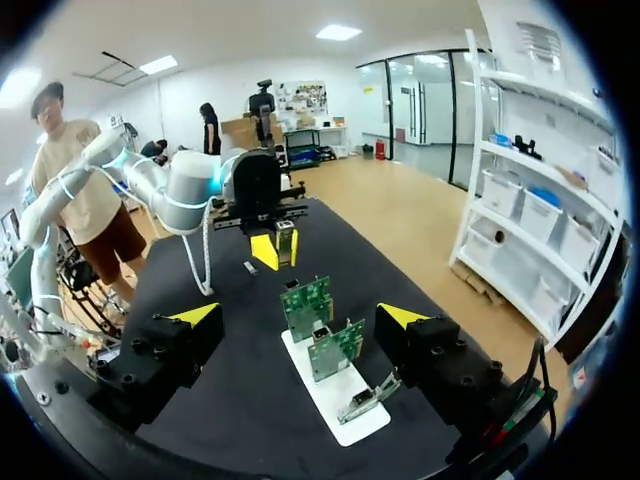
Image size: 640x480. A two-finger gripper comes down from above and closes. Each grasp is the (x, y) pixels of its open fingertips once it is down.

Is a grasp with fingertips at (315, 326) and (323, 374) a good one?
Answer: Yes

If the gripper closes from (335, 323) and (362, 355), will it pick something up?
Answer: Yes

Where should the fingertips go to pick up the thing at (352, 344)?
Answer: [[300, 362], [364, 325]]

